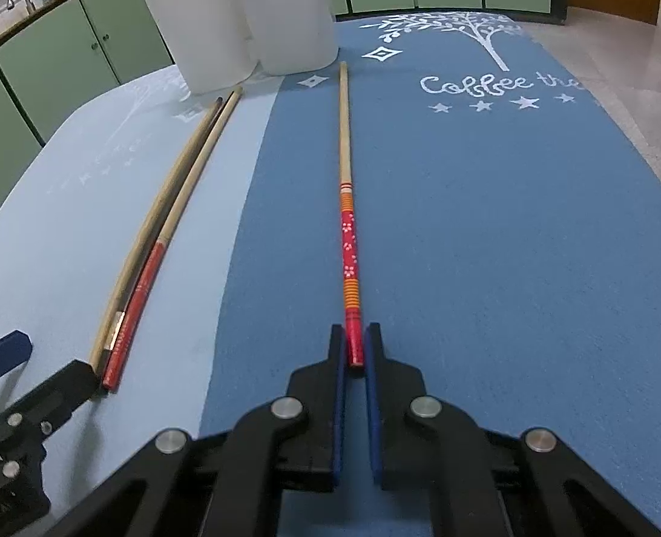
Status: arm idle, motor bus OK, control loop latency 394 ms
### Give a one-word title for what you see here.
Chopsticks

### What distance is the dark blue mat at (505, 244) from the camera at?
The dark blue mat at (505, 244) sits about 6 in away.

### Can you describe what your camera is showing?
A black gripper is positioned at the end of a patterned stick on a blue cloth, with more sticks to the left and white containers behind them.

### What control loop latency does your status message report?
394 ms

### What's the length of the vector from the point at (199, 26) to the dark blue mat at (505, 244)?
It's about 11 in.

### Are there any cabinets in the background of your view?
Yes, there are green cabinets in the background.

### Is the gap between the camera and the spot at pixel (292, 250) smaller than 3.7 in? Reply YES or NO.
NO

